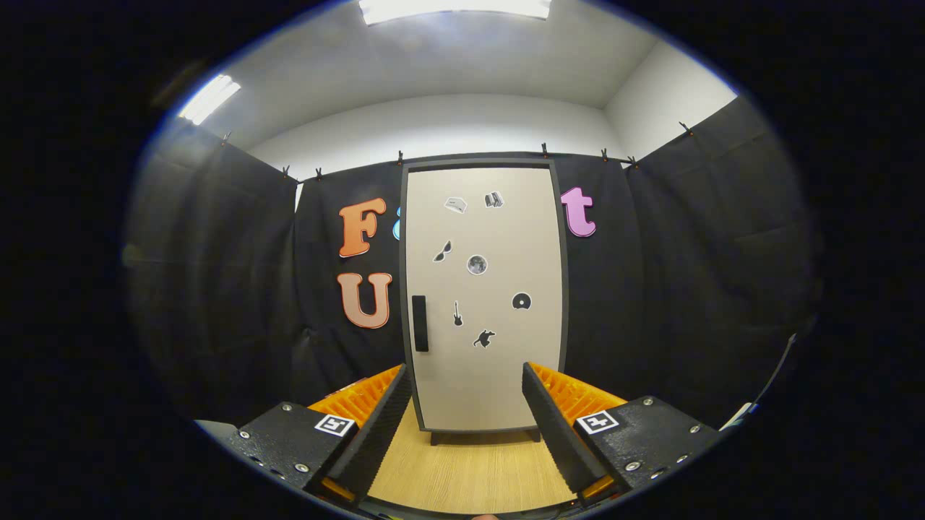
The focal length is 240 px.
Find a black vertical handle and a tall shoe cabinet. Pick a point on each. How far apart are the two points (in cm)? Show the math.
Black vertical handle: pixel (420, 323), depth ≈ 44.0 cm
Tall shoe cabinet: pixel (483, 303), depth ≈ 44.0 cm
Offset in the image plane ≈ 12.9 cm
Depth offset = 44.0 − 44.0 = 0.0 cm
Distance = √(offset in the image plane² + depth offset²) = √(12.9² + 0.0²) = 12.9 cm
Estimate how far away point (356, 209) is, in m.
1.089
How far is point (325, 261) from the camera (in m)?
1.098
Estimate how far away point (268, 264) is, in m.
0.890
